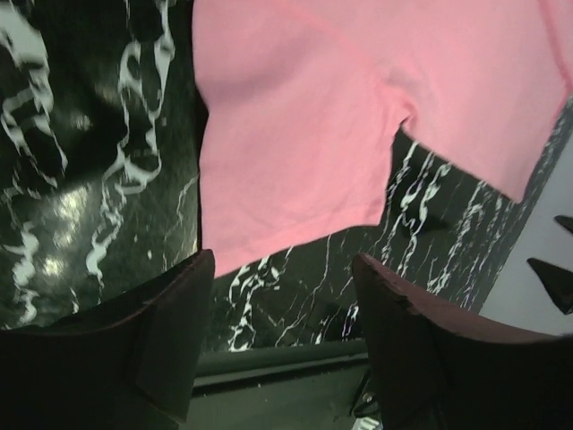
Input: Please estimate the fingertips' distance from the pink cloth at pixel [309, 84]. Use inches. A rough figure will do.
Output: approx 6 in
